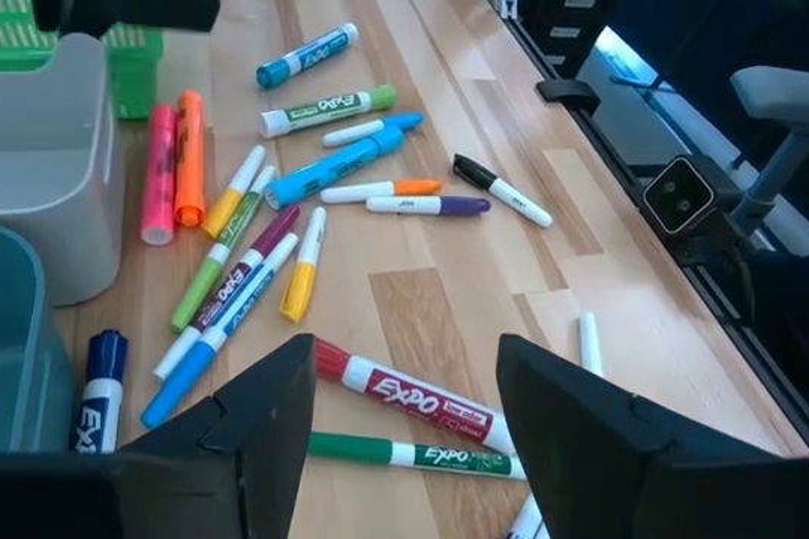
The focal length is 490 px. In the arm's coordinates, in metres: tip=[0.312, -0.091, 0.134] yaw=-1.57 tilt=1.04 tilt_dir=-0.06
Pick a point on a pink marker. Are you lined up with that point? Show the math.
Pink marker: at (159, 171)
Spot straight below the gripper: (355, 517)
Offset right in the picture ≈ -0.130 m
Offset up in the picture ≈ 0.190 m
Picture right, in the arm's axes = (cos(yaw), sin(yaw)) = (cos(-1.57), sin(-1.57)) = (0.001, -1.000)
Picture up, in the arm's axes = (-sin(yaw), cos(yaw)) = (1.000, 0.001)
Move = offset right · picture right + offset up · picture up = -0.130 · (0.001, -1.000) + 0.190 · (1.000, 0.001) = (0.190, 0.130) m
New position = tip + move = (0.312, -0.091) + (0.190, 0.130) = (0.502, 0.039) m
Length of the move = √(0.190² + 0.130²) = 0.230 m
Lined up (within 0.02 m)? 0.230 ≥ 0.02, so no
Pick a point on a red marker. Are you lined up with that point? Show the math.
Red marker: at (405, 393)
Spot straight below the gripper: (355, 517)
Offset right in the picture ≈ 0.023 m
Offset up in the picture ≈ 0.055 m
Picture right, in the arm's axes = (cos(yaw), sin(yaw)) = (cos(-1.57), sin(-1.57)) = (0.001, -1.000)
Picture up, in the arm's axes = (-sin(yaw), cos(yaw)) = (1.000, 0.001)
Move = offset right · picture right + offset up · picture up = 0.023 · (0.001, -1.000) + 0.055 · (1.000, 0.001) = (0.055, -0.023) m
New position = tip + move = (0.312, -0.091) + (0.055, -0.023) = (0.367, -0.114) m
Length of the move = √(0.055² + (-0.023)²) = 0.060 m
Lined up (within 0.02 m)? 0.060 ≥ 0.02, so no
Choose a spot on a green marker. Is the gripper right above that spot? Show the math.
Green marker: at (406, 452)
Spot straight below the gripper: (355, 517)
Offset right in the picture ≈ 0.023 m
Offset up in the picture ≈ 0.027 m
Picture right, in the arm's axes = (cos(yaw), sin(yaw)) = (cos(-1.57), sin(-1.57)) = (0.001, -1.000)
Picture up, in the arm's axes = (-sin(yaw), cos(yaw)) = (1.000, 0.001)
Move = offset right · picture right + offset up · picture up = 0.023 · (0.001, -1.000) + 0.027 · (1.000, 0.001) = (0.027, -0.023) m
New position = tip + move = (0.312, -0.091) + (0.027, -0.023) = (0.339, -0.114) m
Length of the move = √(0.027² + (-0.023)²) = 0.035 m
Lined up (within 0.02 m)? 0.035 ≥ 0.02, so no
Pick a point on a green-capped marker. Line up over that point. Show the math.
Green-capped marker: at (330, 110)
Spot straight below the gripper: (355, 517)
Offset right in the picture ≈ -0.026 m
Offset up in the picture ≈ 0.282 m
Picture right, in the arm's axes = (cos(yaw), sin(yaw)) = (cos(-1.57), sin(-1.57)) = (0.001, -1.000)
Picture up, in the arm's axes = (-sin(yaw), cos(yaw)) = (1.000, 0.001)
Move = offset right · picture right + offset up · picture up = -0.026 · (0.001, -1.000) + 0.282 · (1.000, 0.001) = (0.282, 0.026) m
New position = tip + move = (0.312, -0.091) + (0.282, 0.026) = (0.594, -0.065) m
Length of the move = √(0.282² + 0.026²) = 0.283 m
Lined up already (within 0.02 m)? 0.283 ≥ 0.02, so no
